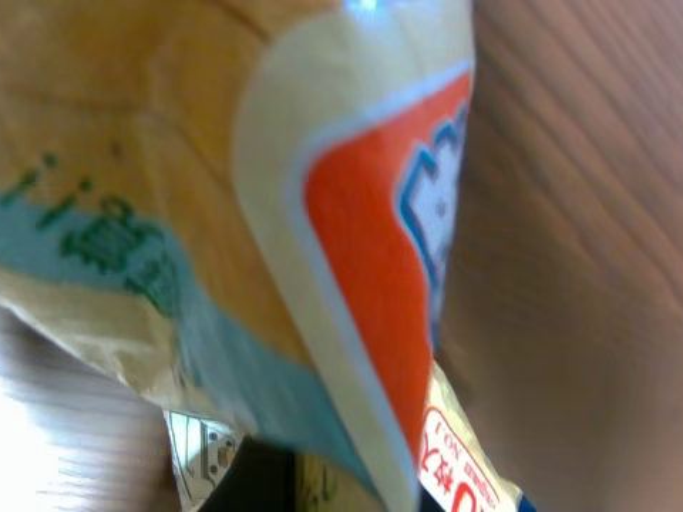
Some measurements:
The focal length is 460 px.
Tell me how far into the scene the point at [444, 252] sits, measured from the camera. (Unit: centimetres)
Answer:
15.5 centimetres
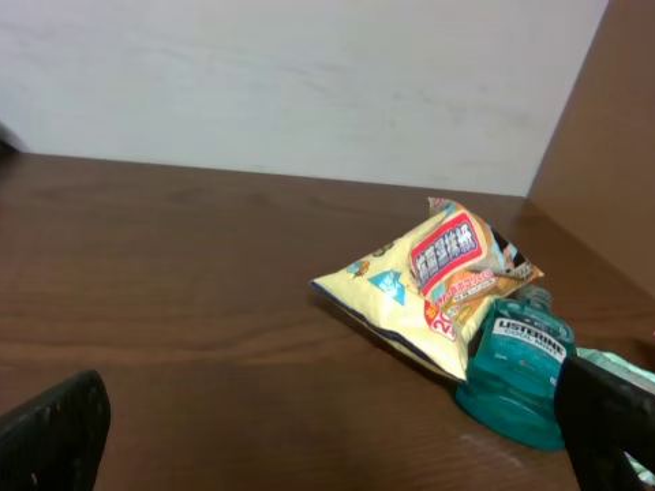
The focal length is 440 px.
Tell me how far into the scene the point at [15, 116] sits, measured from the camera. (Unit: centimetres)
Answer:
50.5 centimetres
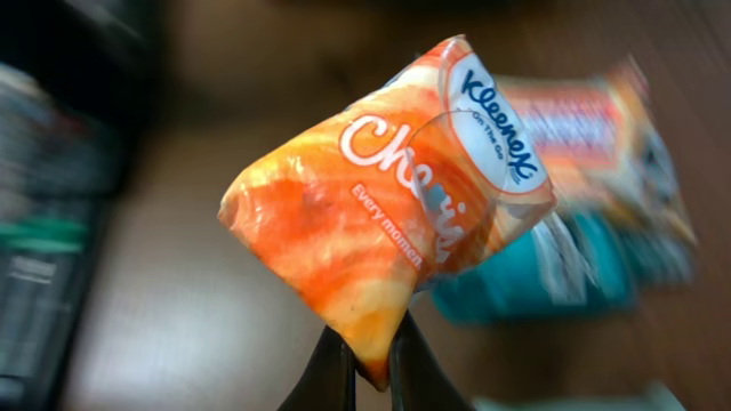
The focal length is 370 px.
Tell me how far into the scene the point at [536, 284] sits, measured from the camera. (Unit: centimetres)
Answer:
25.0 centimetres
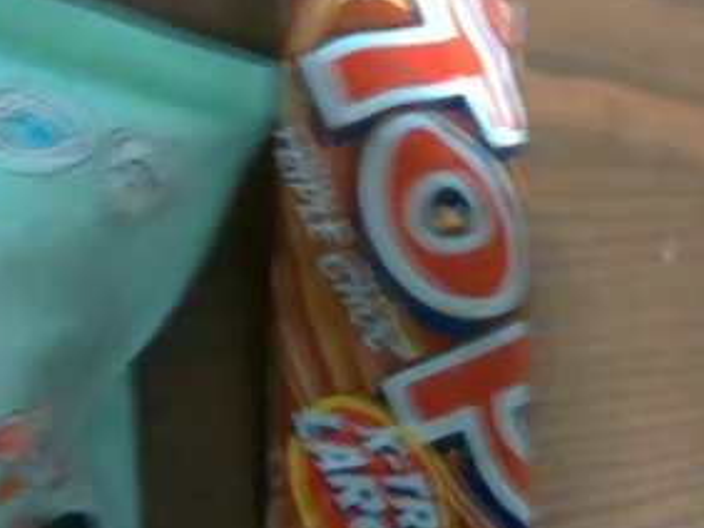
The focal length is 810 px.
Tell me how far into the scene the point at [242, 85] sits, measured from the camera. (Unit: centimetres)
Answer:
13.3 centimetres
